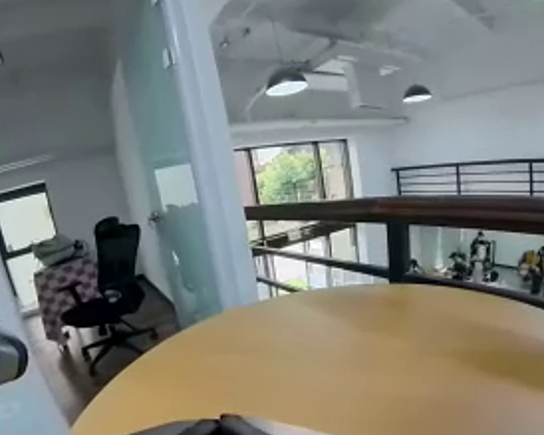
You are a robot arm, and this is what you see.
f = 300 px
**Say which is nearer to the lens: the spot at (167, 66) or the spot at (495, 169).
a: the spot at (495, 169) b: the spot at (167, 66)**
b

**Say which is nearer to the lens: the spot at (62, 292) or the spot at (356, 66).
a: the spot at (356, 66) b: the spot at (62, 292)**
b

**Say which is nearer to the lens: the spot at (181, 124) or the spot at (90, 360).
a: the spot at (181, 124) b: the spot at (90, 360)**
a

**Guess how far the spot at (358, 88) is from the lens.
a: 7.54m b: 2.12m c: 4.00m**
c

